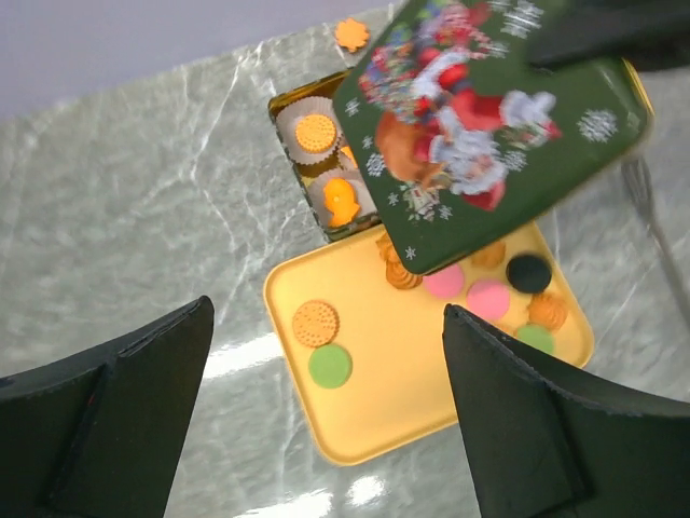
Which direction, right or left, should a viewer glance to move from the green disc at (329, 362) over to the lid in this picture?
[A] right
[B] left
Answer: A
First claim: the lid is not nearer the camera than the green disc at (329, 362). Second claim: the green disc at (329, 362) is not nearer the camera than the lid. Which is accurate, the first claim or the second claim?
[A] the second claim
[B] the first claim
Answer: A
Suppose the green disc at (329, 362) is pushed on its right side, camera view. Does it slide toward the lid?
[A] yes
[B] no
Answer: B
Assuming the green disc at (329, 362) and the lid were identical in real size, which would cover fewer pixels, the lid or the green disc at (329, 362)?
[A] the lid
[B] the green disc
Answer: B
